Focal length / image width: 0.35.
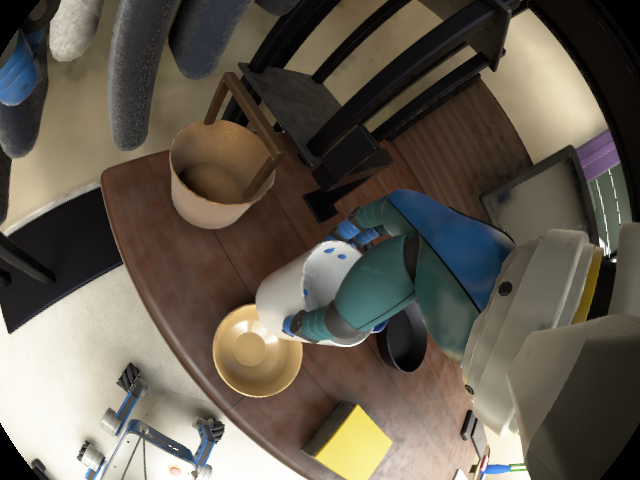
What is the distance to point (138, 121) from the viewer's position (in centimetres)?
30.4

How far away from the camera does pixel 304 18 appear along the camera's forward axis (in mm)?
413

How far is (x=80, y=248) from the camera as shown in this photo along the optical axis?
560 millimetres

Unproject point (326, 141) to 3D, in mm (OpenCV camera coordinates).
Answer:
(14, -206, 433)

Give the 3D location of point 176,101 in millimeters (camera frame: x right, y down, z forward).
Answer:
(-605, -584, 670)

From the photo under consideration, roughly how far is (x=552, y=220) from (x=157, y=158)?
1.14 metres

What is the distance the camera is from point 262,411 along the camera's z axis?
24.3 cm

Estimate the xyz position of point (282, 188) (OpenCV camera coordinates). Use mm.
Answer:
(-74, -101, 425)

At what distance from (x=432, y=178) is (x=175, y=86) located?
117.9cm

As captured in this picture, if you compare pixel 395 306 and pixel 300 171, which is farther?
pixel 300 171

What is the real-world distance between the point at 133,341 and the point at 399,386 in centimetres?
98.0

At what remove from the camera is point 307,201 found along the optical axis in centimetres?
44.5

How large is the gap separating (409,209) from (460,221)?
32 millimetres

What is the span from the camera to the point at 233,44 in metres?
0.57

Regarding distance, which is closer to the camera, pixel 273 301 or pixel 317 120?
pixel 273 301

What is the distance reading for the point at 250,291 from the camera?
0.31 meters

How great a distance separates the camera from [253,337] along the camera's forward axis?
0.916 ft

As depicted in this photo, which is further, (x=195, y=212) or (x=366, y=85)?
(x=366, y=85)

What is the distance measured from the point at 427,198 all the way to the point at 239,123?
0.88 meters

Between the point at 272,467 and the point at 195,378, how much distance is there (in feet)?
3.58

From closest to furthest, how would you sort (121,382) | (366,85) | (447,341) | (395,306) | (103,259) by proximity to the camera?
(447,341) < (395,306) < (366,85) < (121,382) < (103,259)

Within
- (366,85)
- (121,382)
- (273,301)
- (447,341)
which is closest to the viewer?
(447,341)

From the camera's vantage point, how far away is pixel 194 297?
25.6 centimetres
